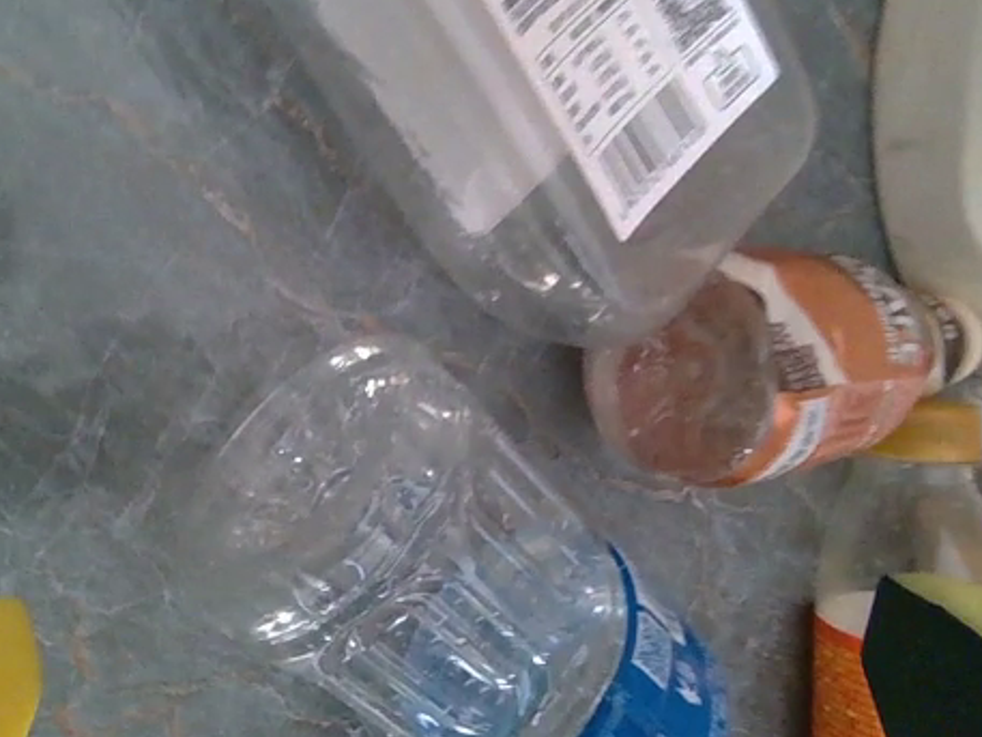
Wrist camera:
Operator: Checking: how far is the blue-label bottle from my camera right now? Roughly is fine.
Robot: Around 166 millimetres.
Operator: Give the up/down error between the gripper's forward axis and the blue-label bottle, measured in the wrist camera view. Roughly is fine.
Robot: You need 57 millimetres down.
Operator: How far left or right of the fingertips is the blue-label bottle? Roughly is fine.
Robot: That's 9 millimetres right.
